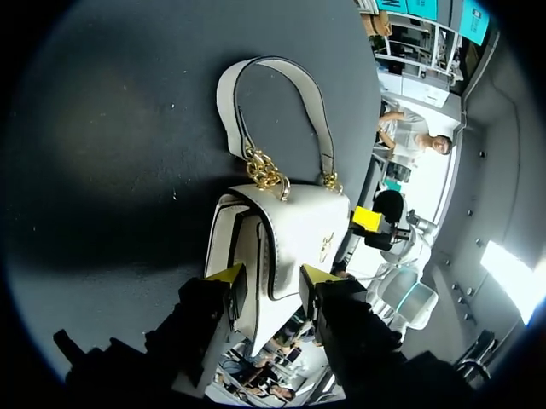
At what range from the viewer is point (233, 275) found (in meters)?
0.087

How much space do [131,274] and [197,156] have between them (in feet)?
0.270

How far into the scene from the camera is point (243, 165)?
0.124 m

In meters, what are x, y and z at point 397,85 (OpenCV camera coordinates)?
(2.728, -2.553, 2.586)

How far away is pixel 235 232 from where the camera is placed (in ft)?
0.329

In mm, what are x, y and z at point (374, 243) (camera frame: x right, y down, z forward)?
(184, 73, 282)

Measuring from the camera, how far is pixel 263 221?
9.3 centimetres

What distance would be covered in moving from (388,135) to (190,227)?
5.947ft

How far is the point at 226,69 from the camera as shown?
0.082 meters

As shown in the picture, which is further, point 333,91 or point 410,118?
point 410,118

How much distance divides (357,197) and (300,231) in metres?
0.581

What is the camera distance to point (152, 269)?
0.291 feet

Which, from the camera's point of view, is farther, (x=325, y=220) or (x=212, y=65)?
(x=325, y=220)

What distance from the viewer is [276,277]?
9.6 centimetres

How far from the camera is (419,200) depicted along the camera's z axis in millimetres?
3377

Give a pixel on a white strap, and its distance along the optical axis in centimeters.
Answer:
[312,100], 13.9 centimeters

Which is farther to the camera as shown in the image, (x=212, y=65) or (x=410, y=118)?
(x=410, y=118)

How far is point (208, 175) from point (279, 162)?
2.79 inches
